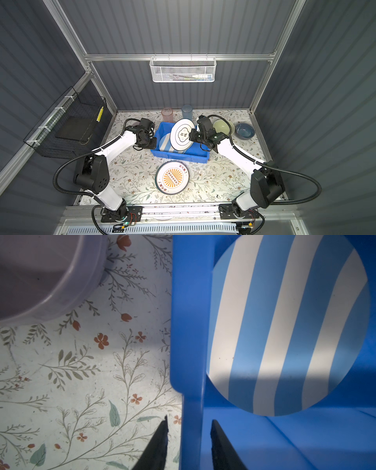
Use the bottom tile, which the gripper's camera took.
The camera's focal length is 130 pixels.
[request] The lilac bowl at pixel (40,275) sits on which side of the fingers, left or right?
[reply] left
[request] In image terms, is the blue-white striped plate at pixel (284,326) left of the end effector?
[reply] no
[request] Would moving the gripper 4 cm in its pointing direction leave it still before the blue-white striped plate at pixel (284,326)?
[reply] yes
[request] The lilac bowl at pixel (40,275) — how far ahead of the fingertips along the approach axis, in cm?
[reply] about 9.7 cm
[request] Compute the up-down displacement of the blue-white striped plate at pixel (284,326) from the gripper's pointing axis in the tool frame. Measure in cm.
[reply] 4.4 cm up
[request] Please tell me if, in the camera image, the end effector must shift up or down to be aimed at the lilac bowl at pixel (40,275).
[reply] up
